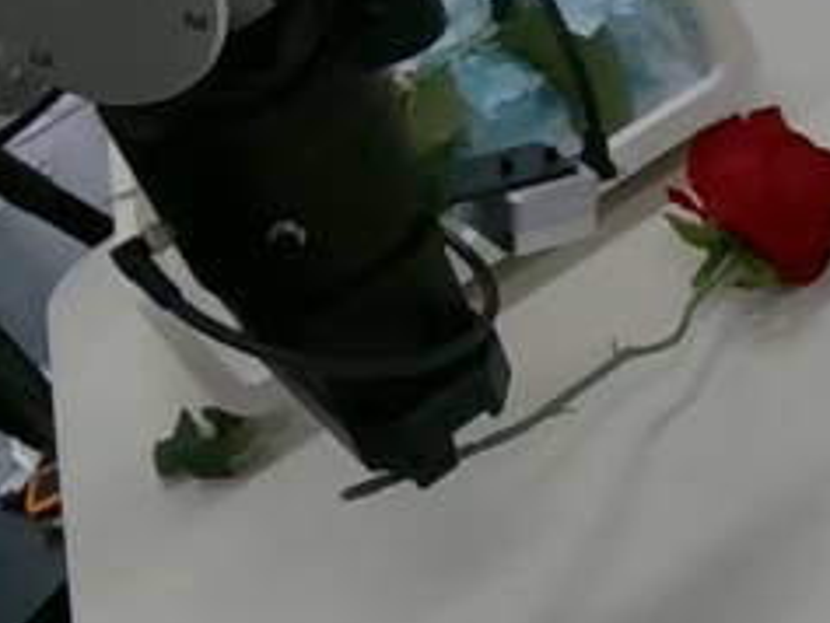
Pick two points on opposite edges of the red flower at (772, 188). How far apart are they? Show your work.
Actual size ≈ 5.9 cm
Endpoints: (733, 240), (809, 140)
Size in pixels = sqrt((809 - 733)^2 + (240 - 140)^2) = 126 px
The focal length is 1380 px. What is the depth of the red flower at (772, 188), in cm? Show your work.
Distance from the camera = focal length * actual size / size in pixels = 1380 * 5.9 / 126 = 64.6 cm
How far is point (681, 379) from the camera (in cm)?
67.2
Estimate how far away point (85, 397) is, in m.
0.974
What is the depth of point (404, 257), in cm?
45.7
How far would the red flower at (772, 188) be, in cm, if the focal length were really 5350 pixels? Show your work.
Distance from the camera = focal length * actual size / size in pixels = 5350 * 5.9 / 126 = 250.5 cm
